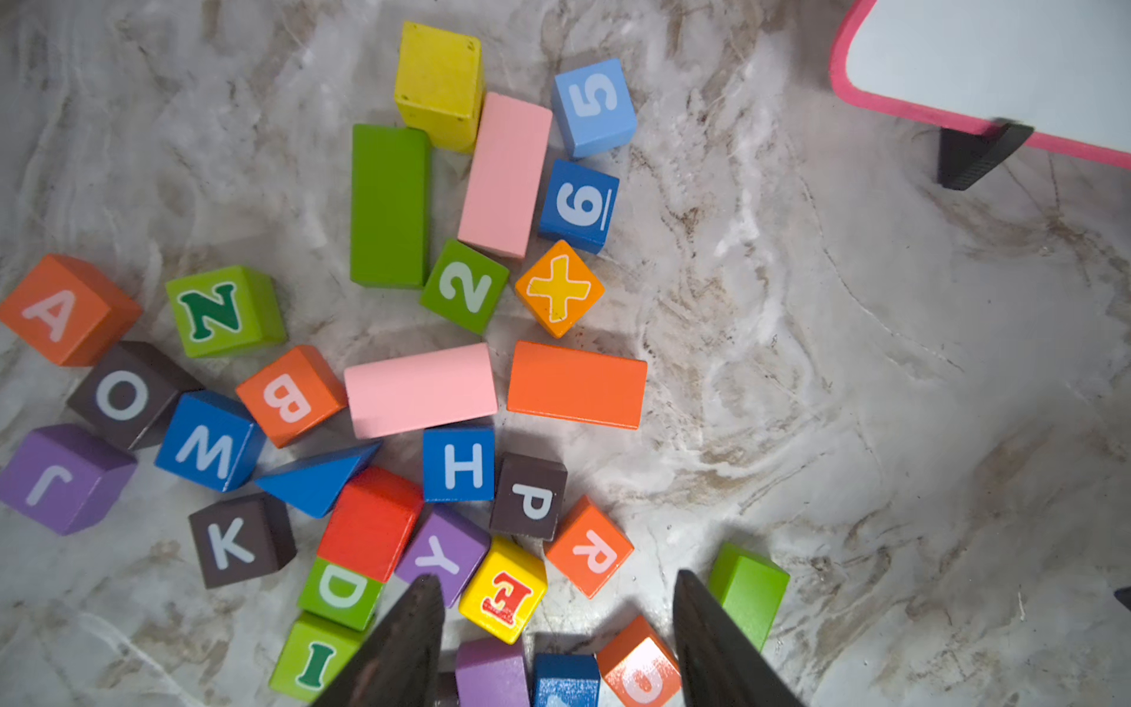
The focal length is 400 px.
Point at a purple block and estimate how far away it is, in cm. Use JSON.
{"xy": [449, 546], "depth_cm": 17.2}
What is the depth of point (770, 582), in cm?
18.7
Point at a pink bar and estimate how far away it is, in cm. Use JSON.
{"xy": [512, 141], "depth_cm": 16.8}
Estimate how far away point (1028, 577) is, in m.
0.220
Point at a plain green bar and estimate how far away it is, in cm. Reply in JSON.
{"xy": [390, 151], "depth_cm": 16.3}
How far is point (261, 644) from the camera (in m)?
0.177
